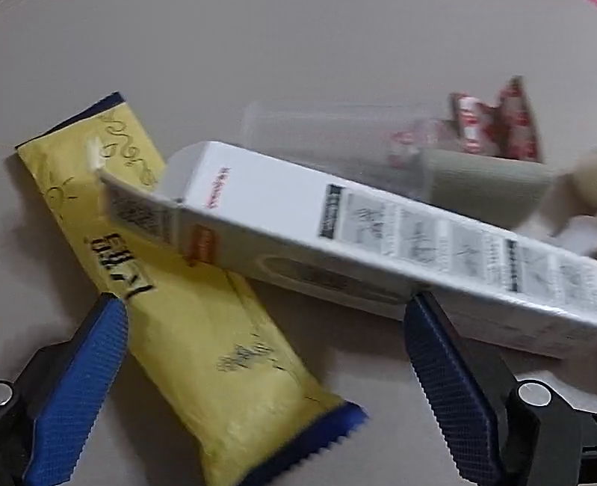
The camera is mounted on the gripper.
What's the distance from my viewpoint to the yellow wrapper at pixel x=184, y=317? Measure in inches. 4.5 inches
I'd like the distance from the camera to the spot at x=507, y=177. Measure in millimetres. 135 millimetres
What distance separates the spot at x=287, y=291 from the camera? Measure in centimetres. 14.3 centimetres
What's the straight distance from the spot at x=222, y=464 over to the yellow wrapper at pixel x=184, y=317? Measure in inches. 1.5 inches
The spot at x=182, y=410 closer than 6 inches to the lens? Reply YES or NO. YES
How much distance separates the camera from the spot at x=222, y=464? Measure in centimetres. 10.0 centimetres
